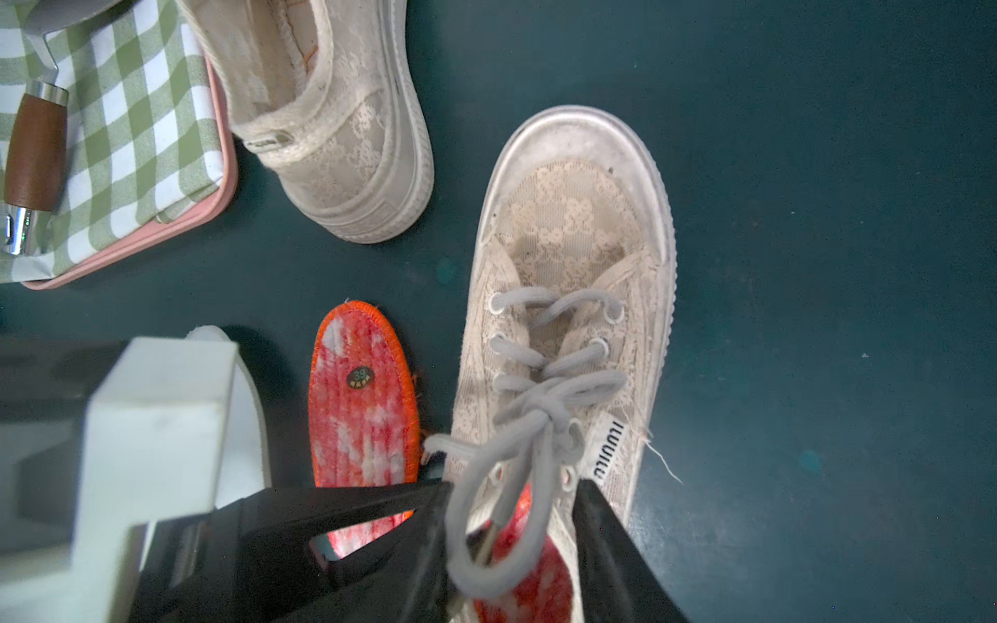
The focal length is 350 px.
Prompt: Calculate the tool-frame translation, excluding approach, that aligns the gripper with the pink tray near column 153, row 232.
Response: left: 25.4 cm; up: 2.1 cm

Prompt: How far forward of the tool tip is the pink tray, along the tool axis?
Response: 18.2 cm

Prompt: In image terms, is the printed tongue tag left of the end effector?
Response: nope

